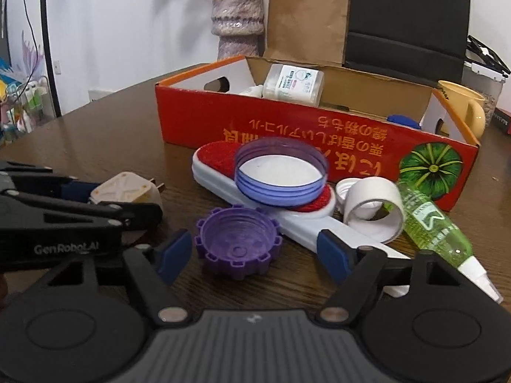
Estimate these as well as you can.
In a horizontally flipped copy of this image, which side of the purple ridged lid would the green bottle at column 435, row 227 be on, right or left?
left
Moving the center of a region of interest from the green bottle at column 435, row 227 over to the purple ridged lid, is the horizontal move to the right or left?
left
